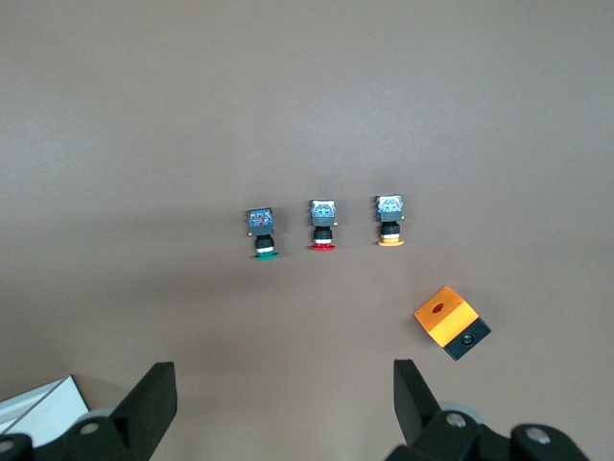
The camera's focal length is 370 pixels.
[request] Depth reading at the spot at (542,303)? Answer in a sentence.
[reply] The spot at (542,303) has a depth from the camera of 61.4 cm.
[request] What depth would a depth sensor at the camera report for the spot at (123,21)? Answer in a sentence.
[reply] The picture puts the spot at (123,21) at a depth of 53.3 cm.
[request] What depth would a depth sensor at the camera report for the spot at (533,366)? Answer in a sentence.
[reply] Measured from the camera, the spot at (533,366) is 63.5 cm away.
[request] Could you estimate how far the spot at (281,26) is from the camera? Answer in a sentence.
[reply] The z-distance from the camera to the spot at (281,26) is 53.5 cm.
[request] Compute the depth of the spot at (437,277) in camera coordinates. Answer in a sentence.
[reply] Relative to the camera, the spot at (437,277) sits at a depth of 60.5 cm.
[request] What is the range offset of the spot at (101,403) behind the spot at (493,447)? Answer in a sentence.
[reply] The spot at (101,403) is farther from the camera than the spot at (493,447) by 54.3 cm.
